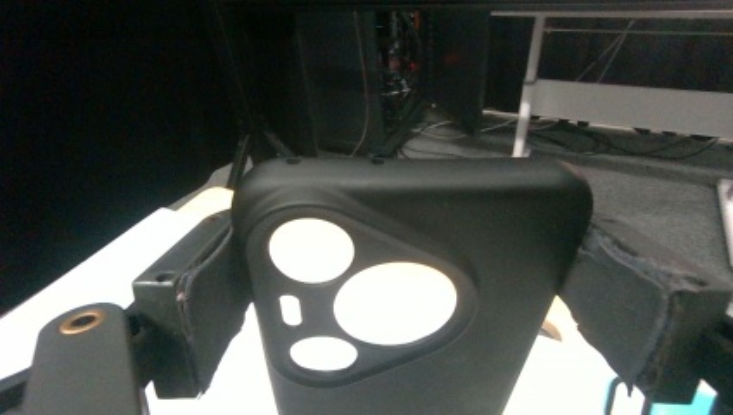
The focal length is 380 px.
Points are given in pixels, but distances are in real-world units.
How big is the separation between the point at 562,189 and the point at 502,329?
38 mm

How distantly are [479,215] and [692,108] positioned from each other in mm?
1638

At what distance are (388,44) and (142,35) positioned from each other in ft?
3.385

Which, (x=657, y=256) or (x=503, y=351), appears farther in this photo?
(x=503, y=351)

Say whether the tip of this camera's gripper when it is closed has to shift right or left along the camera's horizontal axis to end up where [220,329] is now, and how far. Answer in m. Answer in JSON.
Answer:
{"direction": "left", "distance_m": 0.040}

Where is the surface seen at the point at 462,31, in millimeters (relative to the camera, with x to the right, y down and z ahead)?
(407, -734, 1572)

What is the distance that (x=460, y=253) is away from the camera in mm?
82

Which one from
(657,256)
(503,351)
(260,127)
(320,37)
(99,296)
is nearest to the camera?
(657,256)

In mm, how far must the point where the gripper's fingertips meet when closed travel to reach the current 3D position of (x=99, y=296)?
483

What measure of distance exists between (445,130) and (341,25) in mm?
917

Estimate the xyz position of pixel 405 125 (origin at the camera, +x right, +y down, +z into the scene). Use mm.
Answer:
(201, -413, 1907)

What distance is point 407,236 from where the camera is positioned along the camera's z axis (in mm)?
79

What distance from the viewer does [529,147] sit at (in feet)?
5.917

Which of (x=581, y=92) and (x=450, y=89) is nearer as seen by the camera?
(x=581, y=92)

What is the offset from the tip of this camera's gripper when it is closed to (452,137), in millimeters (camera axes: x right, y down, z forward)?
(442, -368, 1848)

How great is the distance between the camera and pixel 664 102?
1289 millimetres

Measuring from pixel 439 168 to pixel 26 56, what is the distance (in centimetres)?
124.9

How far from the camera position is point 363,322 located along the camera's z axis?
0.294 ft

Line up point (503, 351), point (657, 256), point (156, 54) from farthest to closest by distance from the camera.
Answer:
1. point (156, 54)
2. point (503, 351)
3. point (657, 256)

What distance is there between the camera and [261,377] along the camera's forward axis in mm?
350

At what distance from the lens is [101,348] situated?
57 millimetres

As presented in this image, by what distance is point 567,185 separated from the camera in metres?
0.077

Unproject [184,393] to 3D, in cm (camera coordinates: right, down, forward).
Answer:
(-3.6, 3.7, 7.3)

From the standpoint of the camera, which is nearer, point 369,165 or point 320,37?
point 369,165

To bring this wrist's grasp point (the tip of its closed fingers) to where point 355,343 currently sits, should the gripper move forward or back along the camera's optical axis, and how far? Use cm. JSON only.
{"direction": "back", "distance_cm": 2.0}

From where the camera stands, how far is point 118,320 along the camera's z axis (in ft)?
0.206

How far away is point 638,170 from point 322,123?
1368 mm
